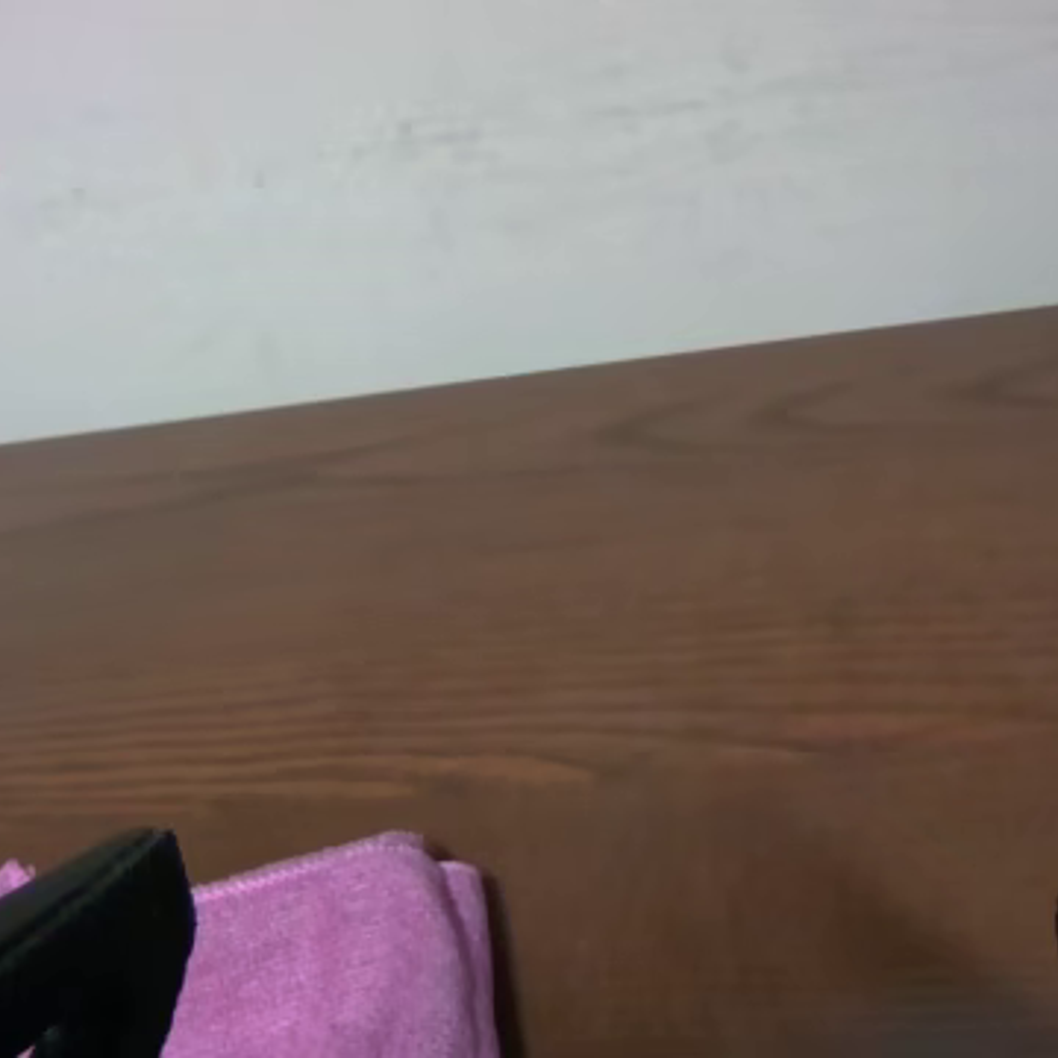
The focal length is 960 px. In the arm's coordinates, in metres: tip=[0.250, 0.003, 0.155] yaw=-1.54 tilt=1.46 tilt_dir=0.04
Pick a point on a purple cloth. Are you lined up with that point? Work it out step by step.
Purple cloth: at (342, 936)
Spot straight below the gripper: below the image
Gap right in the image ≈ -0.084 m
Gap up in the image ≈ 0.089 m
Image right, in the arm's axes = (cos(yaw), sin(yaw)) = (cos(-1.54), sin(-1.54)) = (0.031, -1.000)
Image up, in the arm's axes = (-sin(yaw), cos(yaw)) = (1.000, 0.031)
Move = gap right × image right + gap up × image up = -0.084 × (0.031, -1.000) + 0.089 × (1.000, 0.031) = (0.086, 0.087) m
New position = tip + move = (0.250, 0.003) + (0.086, 0.087) = (0.336, 0.090) m
Distance to move = √(0.086² + 0.087²) = 0.122 m
Lined up (within 0.02 m)? 0.122 ≥ 0.02, so no
